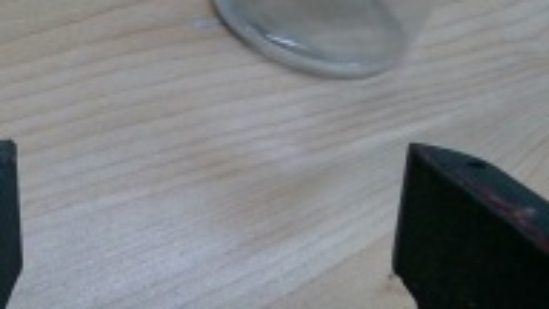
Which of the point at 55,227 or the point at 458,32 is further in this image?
the point at 458,32

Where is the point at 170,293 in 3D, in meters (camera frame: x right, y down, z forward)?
(-0.026, 0.034, 0.149)

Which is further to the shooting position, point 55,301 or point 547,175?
point 547,175

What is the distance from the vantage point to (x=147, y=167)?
0.17 metres

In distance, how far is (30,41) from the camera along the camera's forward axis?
18.8cm

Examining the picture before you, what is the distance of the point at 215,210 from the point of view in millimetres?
170

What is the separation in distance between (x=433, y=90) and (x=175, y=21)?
0.309 ft

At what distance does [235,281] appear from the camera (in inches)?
6.21

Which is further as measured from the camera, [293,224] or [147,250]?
[293,224]

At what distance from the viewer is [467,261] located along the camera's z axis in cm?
8.9

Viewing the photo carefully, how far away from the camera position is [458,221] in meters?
0.09

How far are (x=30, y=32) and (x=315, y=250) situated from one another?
112 mm

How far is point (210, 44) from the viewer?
214mm

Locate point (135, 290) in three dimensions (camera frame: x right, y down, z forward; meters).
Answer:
(-0.033, 0.033, 0.147)

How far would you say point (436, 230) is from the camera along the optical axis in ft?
0.32

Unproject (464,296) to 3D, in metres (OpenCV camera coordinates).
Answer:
(0.025, 0.019, 0.090)

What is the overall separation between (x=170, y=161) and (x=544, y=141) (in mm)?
134

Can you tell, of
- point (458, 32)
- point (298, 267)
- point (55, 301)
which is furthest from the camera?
point (458, 32)

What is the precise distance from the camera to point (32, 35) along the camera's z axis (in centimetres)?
19.0

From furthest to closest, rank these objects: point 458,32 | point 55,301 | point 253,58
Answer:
point 458,32
point 253,58
point 55,301

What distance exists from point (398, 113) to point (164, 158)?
0.284 ft

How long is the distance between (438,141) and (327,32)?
0.05 meters
